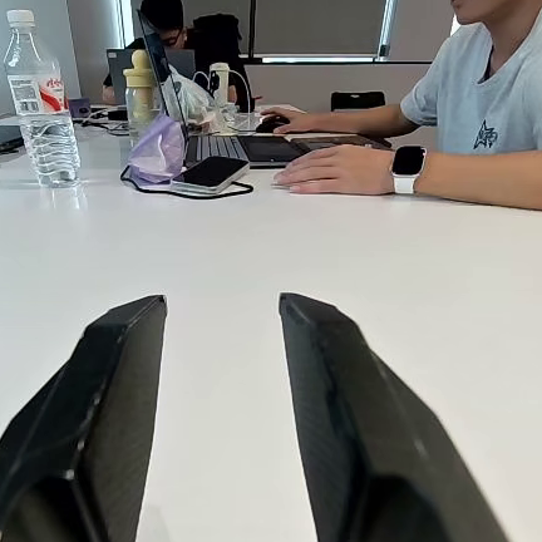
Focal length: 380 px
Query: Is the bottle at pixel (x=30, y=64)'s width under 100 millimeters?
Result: Yes.
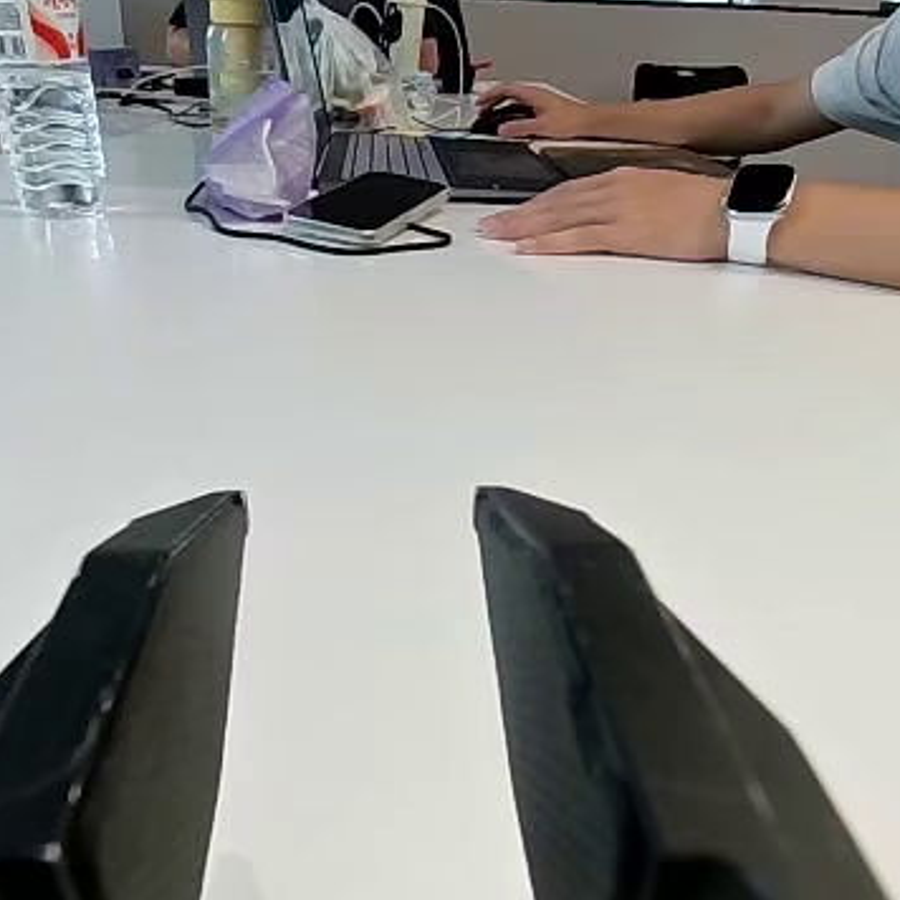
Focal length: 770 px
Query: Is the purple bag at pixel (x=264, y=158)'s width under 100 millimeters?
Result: Yes.
